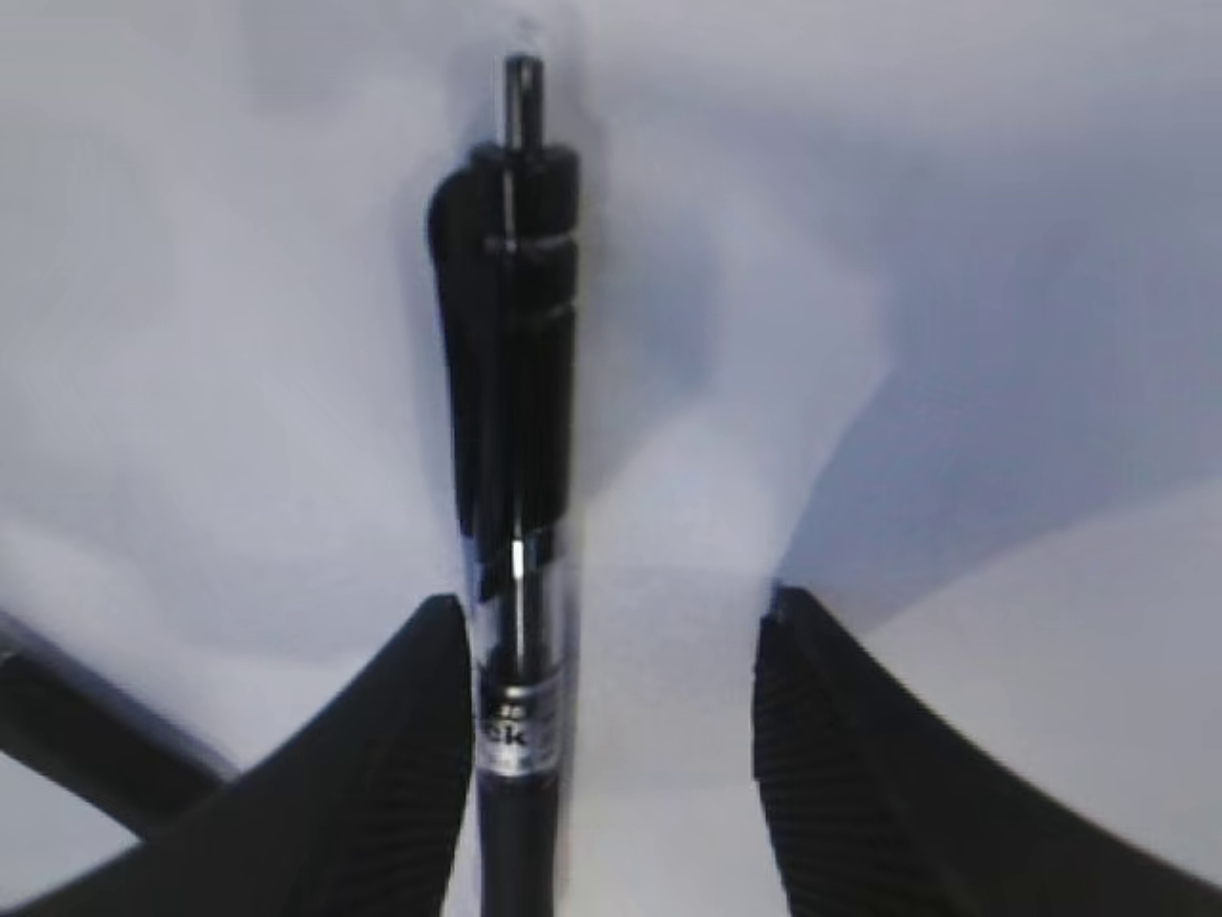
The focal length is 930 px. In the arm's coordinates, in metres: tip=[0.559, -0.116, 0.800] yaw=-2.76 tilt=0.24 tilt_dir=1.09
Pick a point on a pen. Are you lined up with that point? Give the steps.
Pen: at (503, 214)
Spot straight below the gripper: (610, 598)
Offset right in the image: about -0.011 m
Offset up in the image: about 0.053 m
Image right, in the arm's axes = (cos(yaw), sin(yaw)) = (cos(-2.76), sin(-2.76)) = (-0.928, -0.372)
Image up, in the arm's axes = (-sin(yaw), cos(yaw)) = (0.372, -0.928)
Move = offset right * image right + offset up * image up = -0.011 * (-0.928, -0.372) + 0.053 * (0.372, -0.928) = (0.030, -0.045) m
New position = tip + move = (0.559, -0.116) + (0.030, -0.045) = (0.589, -0.161) m
Length of the move = sqrt(0.030^2 + (-0.045)^2) = 0.054 m
Lined up (within 0.02 m)? 0.054 >= 0.02, so no
